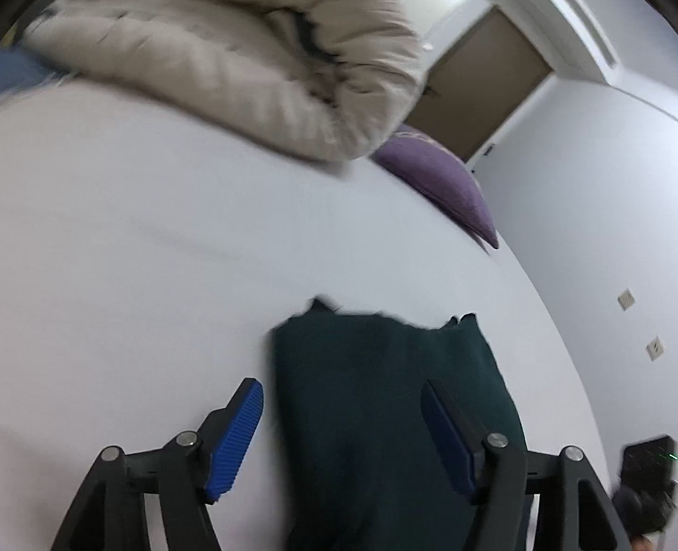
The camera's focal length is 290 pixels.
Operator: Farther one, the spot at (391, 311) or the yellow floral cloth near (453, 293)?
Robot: not in the image
Operator: Compute the depth of the spot at (261, 496) in camera coordinates. In millimeters, please.
Robot: about 113 millimetres
Operator: the depth at the white bed near (152, 263) (millimeters)?
Robot: about 173 millimetres
Operator: Where in the image can you see the beige duvet?
Robot: (246, 65)
